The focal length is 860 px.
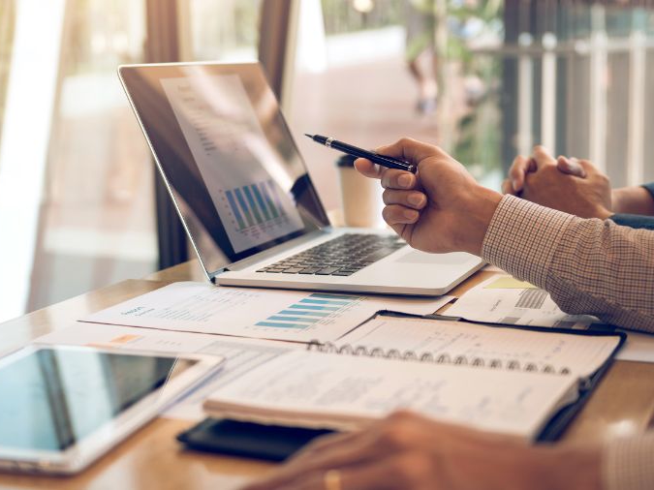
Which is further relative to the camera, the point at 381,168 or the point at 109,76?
the point at 109,76

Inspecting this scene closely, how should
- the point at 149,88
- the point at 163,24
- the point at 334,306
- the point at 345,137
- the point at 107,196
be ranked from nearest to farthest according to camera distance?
the point at 334,306 < the point at 149,88 < the point at 163,24 < the point at 107,196 < the point at 345,137

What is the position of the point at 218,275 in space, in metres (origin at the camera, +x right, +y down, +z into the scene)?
(-0.14, 0.04, 1.14)

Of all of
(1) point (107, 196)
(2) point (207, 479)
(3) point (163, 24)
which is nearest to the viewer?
(2) point (207, 479)

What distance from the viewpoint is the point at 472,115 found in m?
4.36

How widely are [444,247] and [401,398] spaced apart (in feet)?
1.33

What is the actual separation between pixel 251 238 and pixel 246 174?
12 centimetres

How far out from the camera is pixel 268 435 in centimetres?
63

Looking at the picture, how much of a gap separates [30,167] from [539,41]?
2642 mm

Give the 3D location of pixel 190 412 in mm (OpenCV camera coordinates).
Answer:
(-111, 136, 698)

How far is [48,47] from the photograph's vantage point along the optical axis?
2579 mm

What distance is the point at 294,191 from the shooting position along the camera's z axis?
1.45 m

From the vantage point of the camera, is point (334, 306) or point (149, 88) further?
point (149, 88)

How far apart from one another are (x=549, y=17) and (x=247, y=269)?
3.37 meters

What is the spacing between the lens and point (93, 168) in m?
2.87

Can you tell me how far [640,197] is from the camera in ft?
4.95

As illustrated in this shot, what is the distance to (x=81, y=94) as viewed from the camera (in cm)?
276

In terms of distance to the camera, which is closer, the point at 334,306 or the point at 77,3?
the point at 334,306

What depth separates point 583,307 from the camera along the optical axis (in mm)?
918

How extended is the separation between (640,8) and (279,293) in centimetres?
378

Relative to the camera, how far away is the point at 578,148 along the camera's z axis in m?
4.02

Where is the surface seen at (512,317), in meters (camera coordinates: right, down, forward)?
(0.20, 0.08, 0.94)

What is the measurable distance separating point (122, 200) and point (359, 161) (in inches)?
79.7
